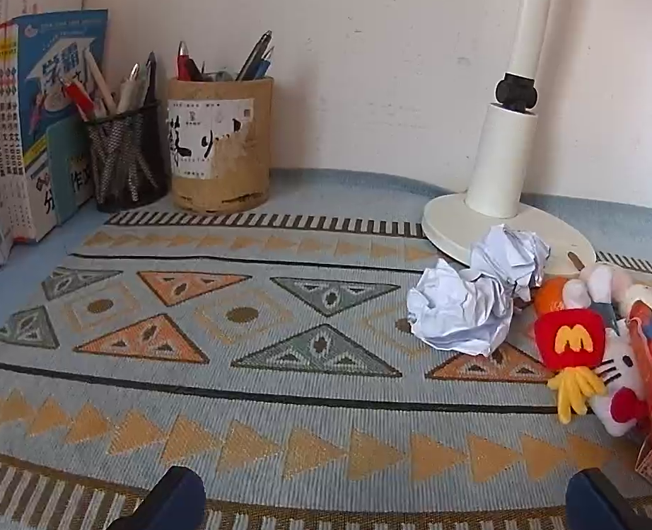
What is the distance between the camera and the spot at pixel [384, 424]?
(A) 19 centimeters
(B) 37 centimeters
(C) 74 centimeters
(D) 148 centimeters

(A)

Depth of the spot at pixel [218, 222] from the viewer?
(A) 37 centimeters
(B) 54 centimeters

(A)

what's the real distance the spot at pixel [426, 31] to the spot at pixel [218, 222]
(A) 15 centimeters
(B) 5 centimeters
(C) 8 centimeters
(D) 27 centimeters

(D)

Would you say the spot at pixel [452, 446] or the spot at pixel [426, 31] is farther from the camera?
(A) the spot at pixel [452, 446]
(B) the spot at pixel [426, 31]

(B)

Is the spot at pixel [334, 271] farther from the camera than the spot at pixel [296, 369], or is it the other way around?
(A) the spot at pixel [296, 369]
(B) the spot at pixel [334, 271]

(B)

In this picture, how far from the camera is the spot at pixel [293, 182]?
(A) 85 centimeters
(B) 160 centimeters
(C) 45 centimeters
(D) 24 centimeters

(C)

